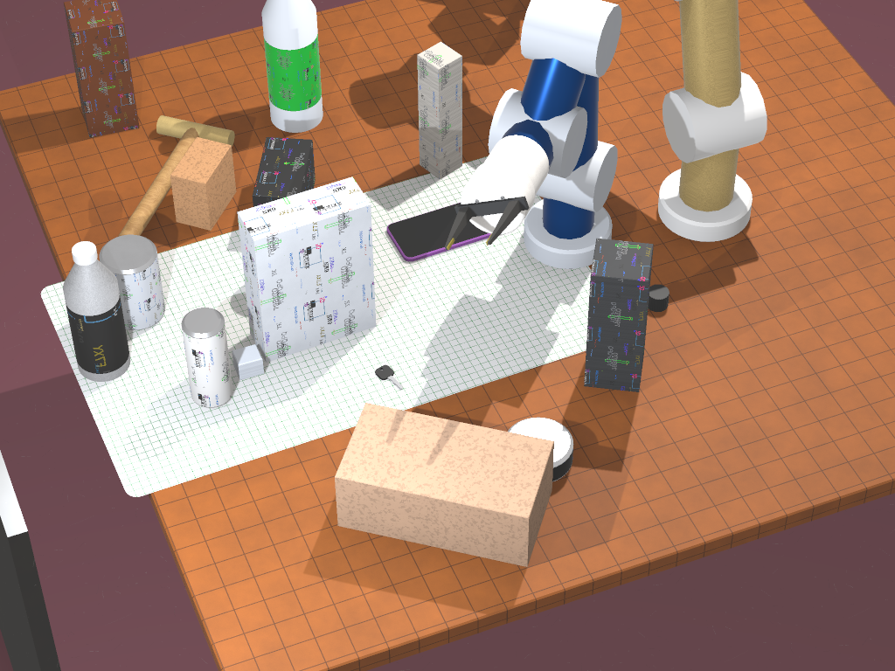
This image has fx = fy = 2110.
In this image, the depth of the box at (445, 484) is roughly 2.46 m.
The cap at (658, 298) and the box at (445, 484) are 0.47 m apart.
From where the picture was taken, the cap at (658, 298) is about 2.76 m away.
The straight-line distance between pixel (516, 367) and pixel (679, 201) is 0.36 m.
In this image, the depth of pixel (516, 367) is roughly 2.71 m.
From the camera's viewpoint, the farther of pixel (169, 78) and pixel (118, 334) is pixel (169, 78).
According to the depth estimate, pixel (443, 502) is 2.44 m from the camera.
